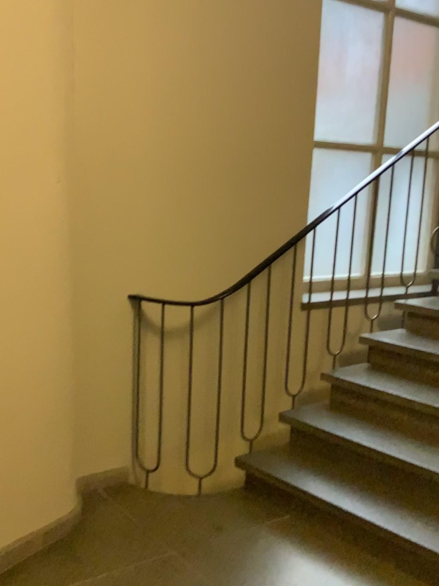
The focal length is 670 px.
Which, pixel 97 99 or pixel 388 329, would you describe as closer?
pixel 97 99

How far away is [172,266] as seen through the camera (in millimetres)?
3231

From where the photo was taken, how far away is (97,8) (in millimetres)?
2763

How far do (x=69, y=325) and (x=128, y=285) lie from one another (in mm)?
525

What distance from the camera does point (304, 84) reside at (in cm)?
357

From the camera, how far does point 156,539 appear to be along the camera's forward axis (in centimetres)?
266

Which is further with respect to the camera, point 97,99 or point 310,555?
point 97,99

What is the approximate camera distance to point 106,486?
10.1 ft

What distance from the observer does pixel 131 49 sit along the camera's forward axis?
2.92 meters

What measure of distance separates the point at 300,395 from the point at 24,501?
1764mm

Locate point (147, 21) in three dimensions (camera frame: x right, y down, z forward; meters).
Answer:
(-0.32, -1.19, 2.95)

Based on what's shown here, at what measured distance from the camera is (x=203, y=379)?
11.3 feet

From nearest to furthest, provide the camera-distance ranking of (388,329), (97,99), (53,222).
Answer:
(53,222) → (97,99) → (388,329)

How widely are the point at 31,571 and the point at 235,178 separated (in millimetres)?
2025

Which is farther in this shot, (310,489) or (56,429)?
(310,489)

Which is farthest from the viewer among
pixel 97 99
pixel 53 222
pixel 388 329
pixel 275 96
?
pixel 388 329

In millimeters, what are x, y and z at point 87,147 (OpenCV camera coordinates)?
(-553, -612, 2796)

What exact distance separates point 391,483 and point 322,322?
47.0 inches

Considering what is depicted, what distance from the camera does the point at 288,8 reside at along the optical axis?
3.45 metres

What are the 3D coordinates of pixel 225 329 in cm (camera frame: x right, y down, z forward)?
(3, 19, 348)

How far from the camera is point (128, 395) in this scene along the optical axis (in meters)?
3.16

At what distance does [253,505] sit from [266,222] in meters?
1.43

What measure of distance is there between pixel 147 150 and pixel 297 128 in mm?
949
